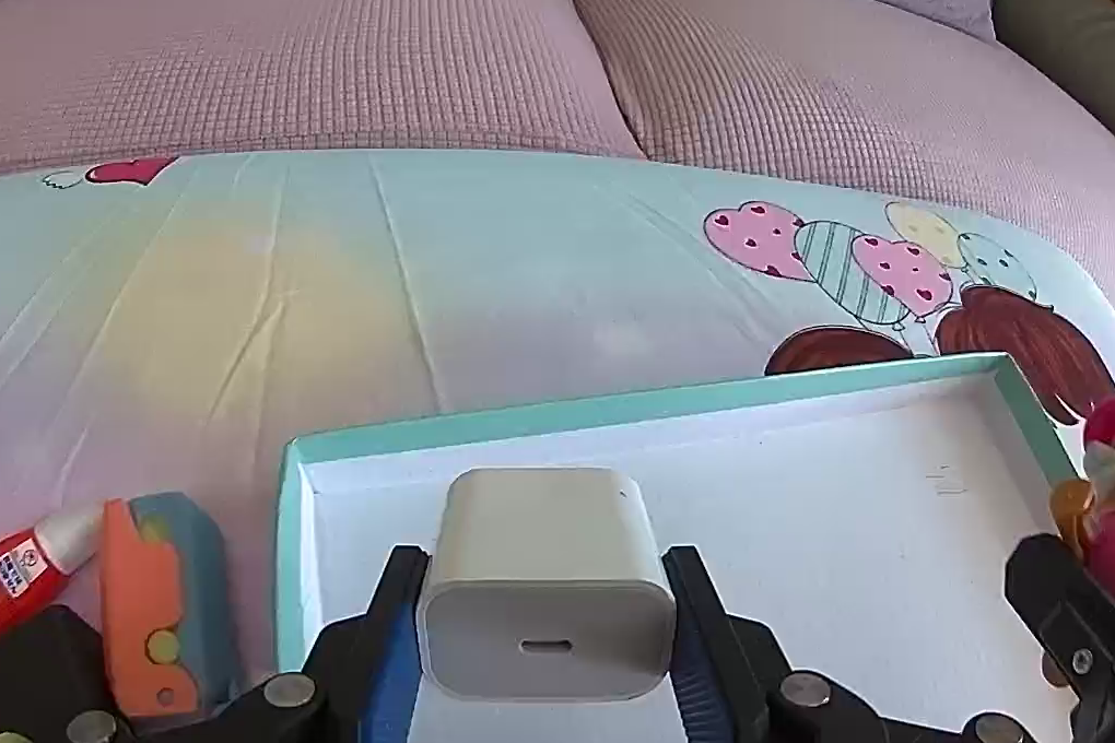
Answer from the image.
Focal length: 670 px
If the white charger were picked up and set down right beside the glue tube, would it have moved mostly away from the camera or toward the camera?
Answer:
away from the camera
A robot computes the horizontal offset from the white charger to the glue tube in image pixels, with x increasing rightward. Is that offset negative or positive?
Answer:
negative
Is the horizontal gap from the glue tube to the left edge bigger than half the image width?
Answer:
no
